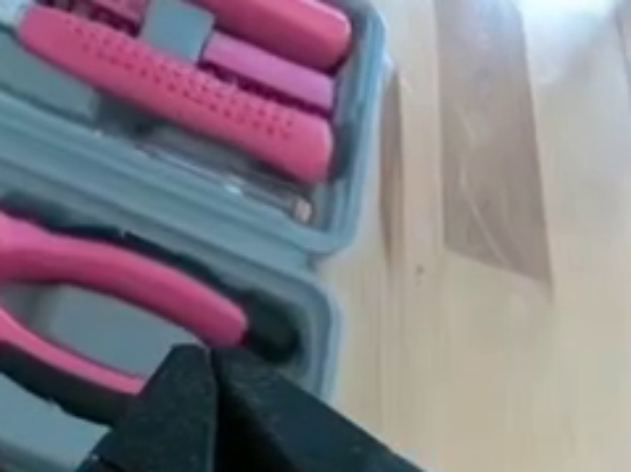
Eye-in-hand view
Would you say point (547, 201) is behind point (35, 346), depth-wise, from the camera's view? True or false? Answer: true
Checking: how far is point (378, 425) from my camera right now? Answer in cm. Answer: Roughly 25.6 centimetres from the viewpoint.
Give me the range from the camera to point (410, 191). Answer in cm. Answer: About 30.7 centimetres.
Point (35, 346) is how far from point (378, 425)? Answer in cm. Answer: It comes to 10.6 centimetres.
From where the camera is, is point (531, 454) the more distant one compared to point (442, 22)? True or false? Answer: false
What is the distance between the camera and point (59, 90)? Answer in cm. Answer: About 24.0 centimetres from the camera.
